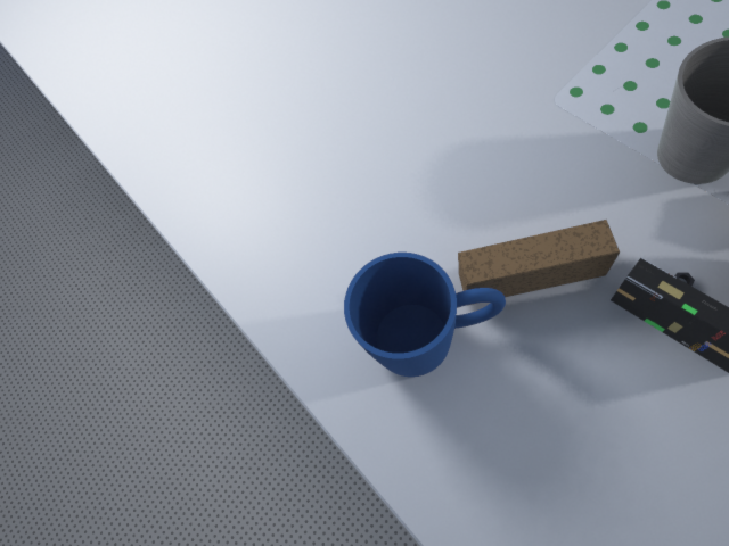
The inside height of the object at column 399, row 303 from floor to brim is 8.1 centimeters.
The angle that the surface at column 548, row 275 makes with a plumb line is 0°.
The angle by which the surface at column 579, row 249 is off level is 0°.
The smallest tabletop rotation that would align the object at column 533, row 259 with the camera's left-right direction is 9°.
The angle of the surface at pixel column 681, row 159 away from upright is 8°.
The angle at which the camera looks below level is 65°.
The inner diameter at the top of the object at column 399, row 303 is 6.8 centimeters.
